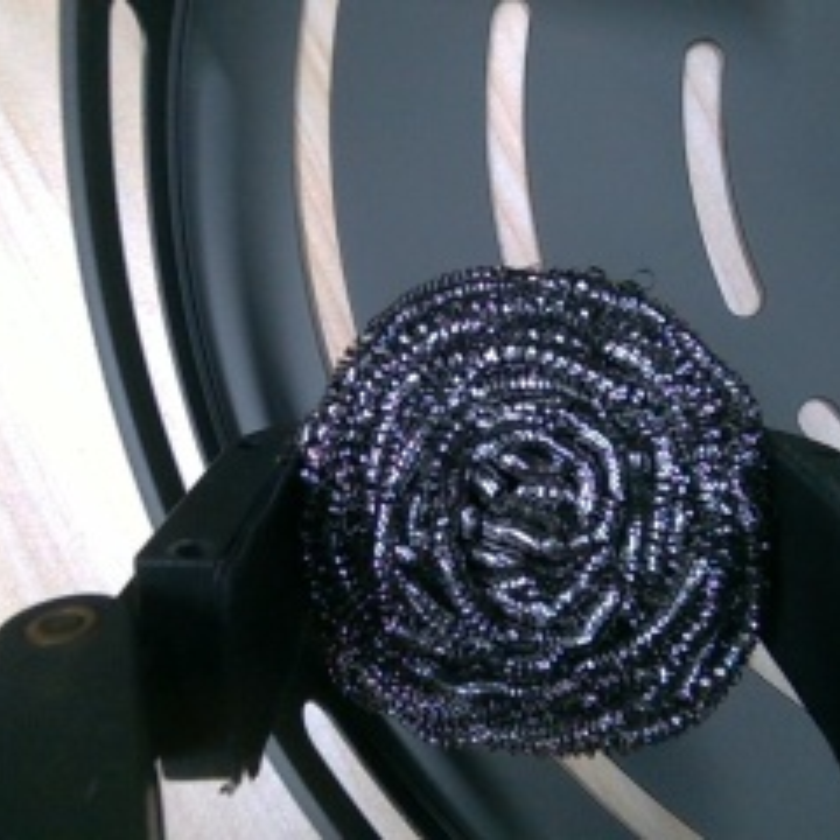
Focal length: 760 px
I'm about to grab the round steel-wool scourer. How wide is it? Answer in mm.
approx. 46 millimetres
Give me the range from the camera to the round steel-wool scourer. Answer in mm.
approx. 71 millimetres
